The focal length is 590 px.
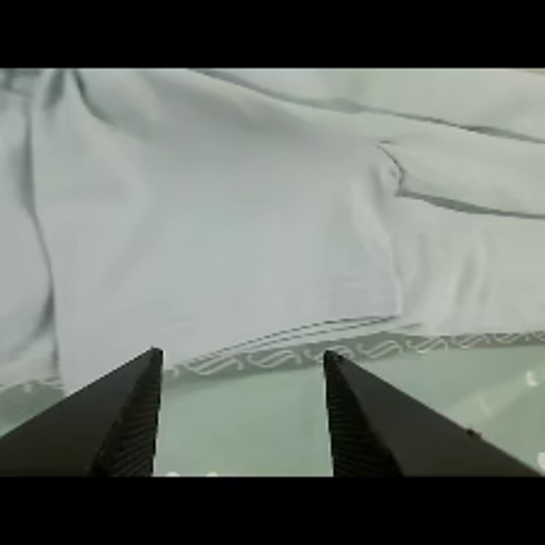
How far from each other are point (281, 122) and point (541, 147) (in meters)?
0.189

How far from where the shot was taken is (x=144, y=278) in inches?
11.15

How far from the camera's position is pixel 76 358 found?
27.2cm

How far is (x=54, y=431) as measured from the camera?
0.079m

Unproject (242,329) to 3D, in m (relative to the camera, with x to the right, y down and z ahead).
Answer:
(-0.006, 0.025, 0.305)

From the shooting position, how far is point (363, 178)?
33.0cm

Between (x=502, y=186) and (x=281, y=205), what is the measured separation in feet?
0.519

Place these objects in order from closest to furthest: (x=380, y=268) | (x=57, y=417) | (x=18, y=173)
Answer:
(x=57, y=417)
(x=18, y=173)
(x=380, y=268)

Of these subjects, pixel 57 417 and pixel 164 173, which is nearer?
pixel 57 417

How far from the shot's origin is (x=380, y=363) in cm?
34.1

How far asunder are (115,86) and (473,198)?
0.224m

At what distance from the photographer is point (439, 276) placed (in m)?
0.355

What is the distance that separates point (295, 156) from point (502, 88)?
15.3 centimetres

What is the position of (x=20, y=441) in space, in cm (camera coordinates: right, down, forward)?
(-3.1, 2.1, 7.7)

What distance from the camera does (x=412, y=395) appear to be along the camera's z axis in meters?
0.350

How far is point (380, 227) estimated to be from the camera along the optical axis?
33.7cm

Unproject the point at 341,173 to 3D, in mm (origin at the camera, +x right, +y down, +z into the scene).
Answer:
(49, -60, 324)

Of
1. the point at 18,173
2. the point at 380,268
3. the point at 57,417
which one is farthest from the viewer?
the point at 380,268

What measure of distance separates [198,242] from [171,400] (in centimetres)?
8.0

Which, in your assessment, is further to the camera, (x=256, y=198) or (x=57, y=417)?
(x=256, y=198)

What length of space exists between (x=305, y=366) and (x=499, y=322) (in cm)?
14.3

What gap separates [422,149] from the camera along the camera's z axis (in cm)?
34.4

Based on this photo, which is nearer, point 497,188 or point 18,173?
point 18,173
